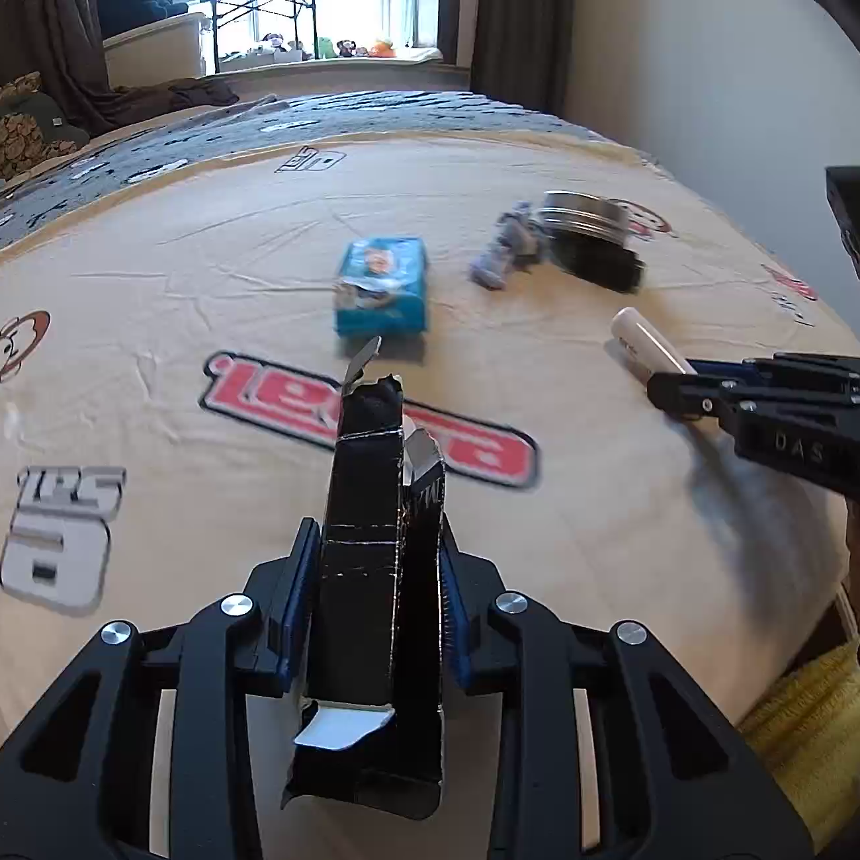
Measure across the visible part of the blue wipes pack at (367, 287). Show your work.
Actual size: about 4.1 cm
Edge pixels: (334, 288), (427, 287)
Size in pixels = sqrt((427 - 334)^2 + (288 - 287)^2) = 93 px
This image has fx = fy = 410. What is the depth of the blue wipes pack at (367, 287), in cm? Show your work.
Distance = focal length * actual size / size in pixels = 410 * 4.1 / 93 = 18.1 cm
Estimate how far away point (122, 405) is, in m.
0.16
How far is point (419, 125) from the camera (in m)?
0.49
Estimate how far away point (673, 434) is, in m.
0.15
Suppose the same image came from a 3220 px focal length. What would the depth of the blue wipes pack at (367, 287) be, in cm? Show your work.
Distance = focal length * actual size / size in pixels = 3220 * 4.1 / 93 = 142.0 cm
